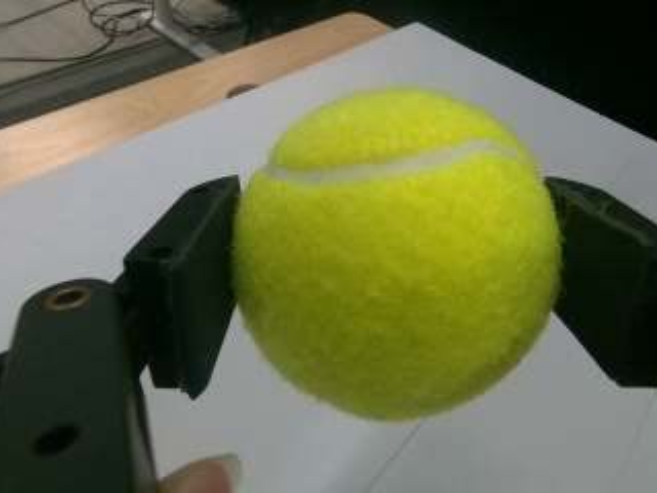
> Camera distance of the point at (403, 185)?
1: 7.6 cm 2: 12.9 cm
1
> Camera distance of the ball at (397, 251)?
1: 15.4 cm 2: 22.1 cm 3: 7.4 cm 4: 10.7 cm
3
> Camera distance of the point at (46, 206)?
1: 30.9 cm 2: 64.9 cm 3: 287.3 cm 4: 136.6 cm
1
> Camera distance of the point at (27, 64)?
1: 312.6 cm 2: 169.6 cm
2
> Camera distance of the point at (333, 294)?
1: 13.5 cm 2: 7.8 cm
2
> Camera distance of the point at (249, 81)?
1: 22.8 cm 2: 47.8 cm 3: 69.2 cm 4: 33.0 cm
2
